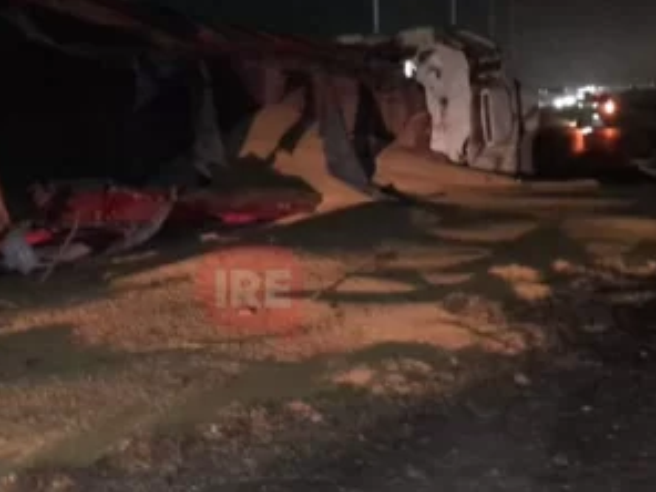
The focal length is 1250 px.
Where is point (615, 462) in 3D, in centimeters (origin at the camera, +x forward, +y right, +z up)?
(616, 140, -106)

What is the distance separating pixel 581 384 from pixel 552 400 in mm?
417

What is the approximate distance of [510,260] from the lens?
1173cm

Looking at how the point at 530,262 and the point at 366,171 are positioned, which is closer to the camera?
the point at 530,262

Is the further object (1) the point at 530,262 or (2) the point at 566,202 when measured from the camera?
(2) the point at 566,202

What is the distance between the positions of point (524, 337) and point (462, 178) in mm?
9650

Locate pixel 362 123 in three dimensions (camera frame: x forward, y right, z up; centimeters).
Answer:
(1726, 46, 167)

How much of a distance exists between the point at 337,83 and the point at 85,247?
19.1 feet

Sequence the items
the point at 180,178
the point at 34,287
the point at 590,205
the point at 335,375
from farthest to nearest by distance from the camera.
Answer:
the point at 590,205 → the point at 180,178 → the point at 34,287 → the point at 335,375

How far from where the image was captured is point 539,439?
6.50 metres

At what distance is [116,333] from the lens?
8.73 m

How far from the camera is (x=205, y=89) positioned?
43.8 ft

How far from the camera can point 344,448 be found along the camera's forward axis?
6.29 metres

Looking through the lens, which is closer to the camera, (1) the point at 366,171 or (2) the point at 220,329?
(2) the point at 220,329

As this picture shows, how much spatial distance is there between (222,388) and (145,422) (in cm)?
73

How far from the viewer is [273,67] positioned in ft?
48.7

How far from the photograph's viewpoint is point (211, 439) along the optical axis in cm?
636

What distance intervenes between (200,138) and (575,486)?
8.12 m

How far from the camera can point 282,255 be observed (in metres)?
11.3

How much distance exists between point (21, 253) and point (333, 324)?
11.8 ft

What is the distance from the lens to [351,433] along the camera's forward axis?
6.53m

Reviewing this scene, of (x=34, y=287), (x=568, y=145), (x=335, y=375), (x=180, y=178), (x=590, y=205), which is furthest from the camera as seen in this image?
(x=568, y=145)

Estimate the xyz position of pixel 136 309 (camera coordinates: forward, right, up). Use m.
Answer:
(9.49, -1.46, -0.48)
